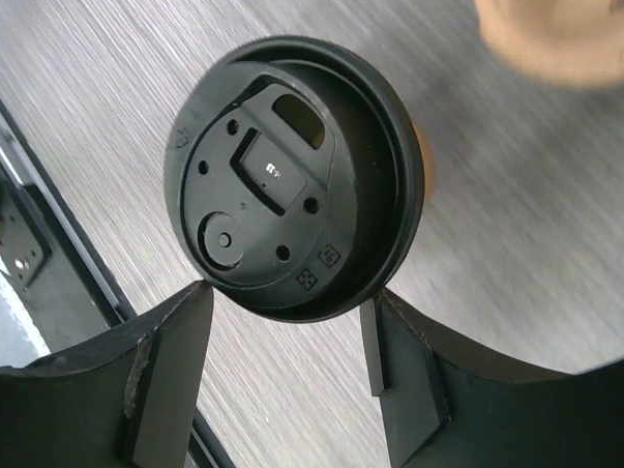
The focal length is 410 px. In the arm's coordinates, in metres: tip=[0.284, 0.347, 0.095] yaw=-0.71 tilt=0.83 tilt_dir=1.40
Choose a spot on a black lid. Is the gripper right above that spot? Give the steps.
Black lid: pixel (294, 171)
Going straight down, the gripper lands at: (286, 291)
Offset right in the picture ≈ 0.016 m
Offset up in the picture ≈ 0.044 m
Picture right, in the arm's axes = (cos(yaw), sin(yaw)) = (cos(-0.71), sin(-0.71)) = (0.758, -0.652)
Picture up, in the arm's axes = (-sin(yaw), cos(yaw)) = (0.652, 0.758)
Move = offset right * picture right + offset up * picture up = 0.016 * (0.758, -0.652) + 0.044 * (0.652, 0.758) = (0.041, 0.023) m
Target = tip + move = (0.284, 0.347) + (0.041, 0.023) = (0.325, 0.370) m
Distance to move = sqrt(0.041^2 + 0.023^2) = 0.047 m
Lined up (within 0.02 m)? 0.047 >= 0.02, so no
